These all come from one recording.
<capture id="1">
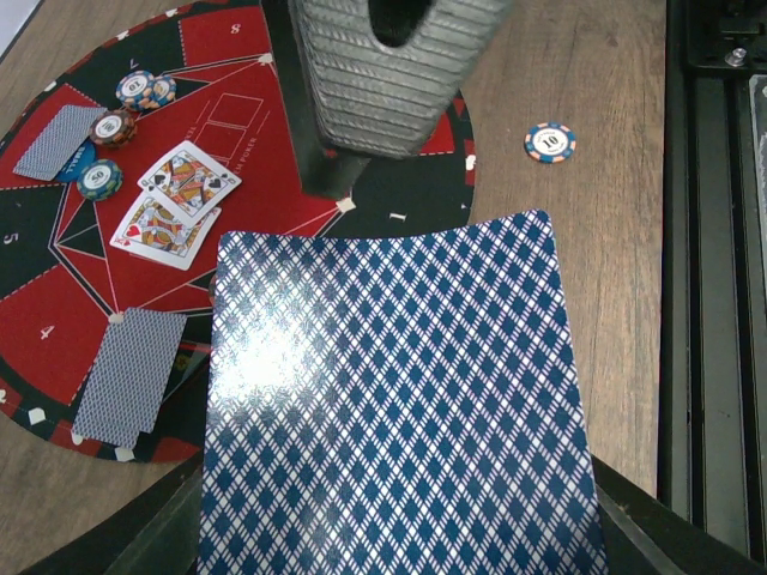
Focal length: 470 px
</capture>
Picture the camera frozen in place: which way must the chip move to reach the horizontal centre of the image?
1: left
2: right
1

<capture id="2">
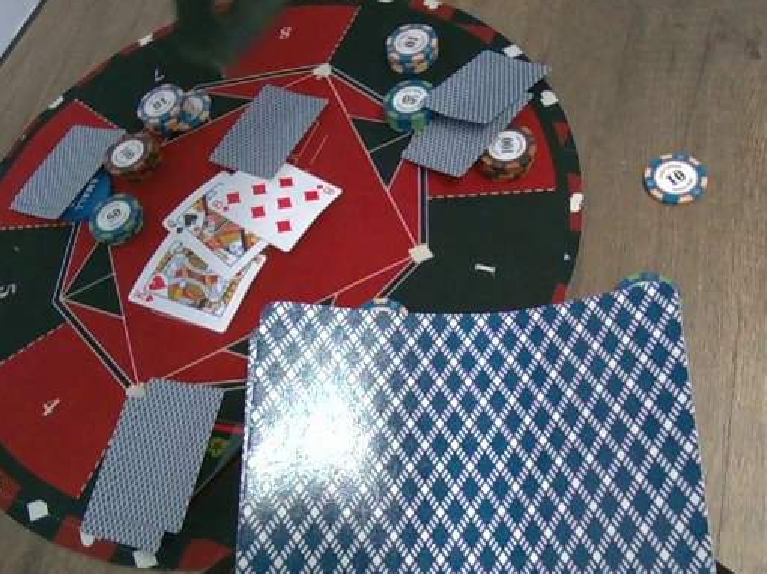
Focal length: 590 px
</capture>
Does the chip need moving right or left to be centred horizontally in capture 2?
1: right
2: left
2

